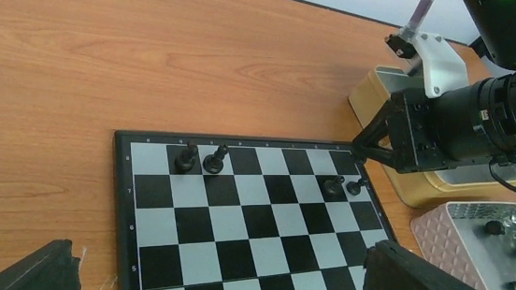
Input: Identify whether the board at pixel [242, 258] is left or right of the gripper in the image.
Output: right
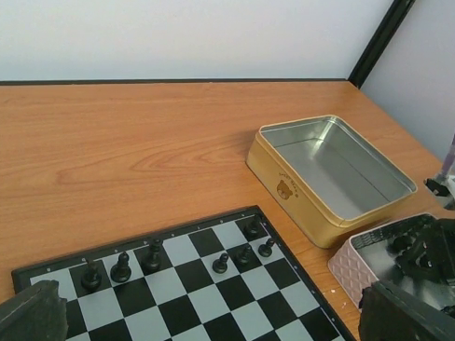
Input: Identify whether the board at pixel [186, 329] is left or right of the gripper in the image.
Output: left
